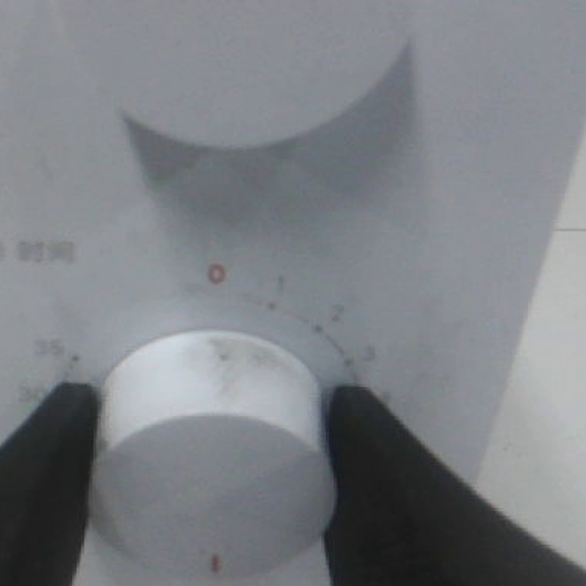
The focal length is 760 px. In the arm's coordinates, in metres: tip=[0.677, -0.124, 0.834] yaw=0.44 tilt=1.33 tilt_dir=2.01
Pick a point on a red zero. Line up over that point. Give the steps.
Red zero: pixel (214, 276)
Spot straight below the gripper: (211, 440)
Offset right in the image ~ -0.001 m
Offset up in the image ~ 0.006 m
Image right, in the arm's axes = (cos(yaw), sin(yaw)) = (cos(0.44), sin(0.44)) = (0.905, 0.426)
Image up, in the arm's axes = (-sin(yaw), cos(yaw)) = (-0.426, 0.905)
Move = offset right * image right + offset up * image up = -0.001 * (0.905, 0.426) + 0.006 * (-0.426, 0.905) = (-0.003, 0.005) m
Target = tip + move = (0.677, -0.124) + (-0.003, 0.005) = (0.674, -0.119) m
Distance to move = sqrt((-0.003)**2 + 0.005**2) = 0.006 m
Lined up already (within 0.02 m)? 0.006 < 0.02, so yes
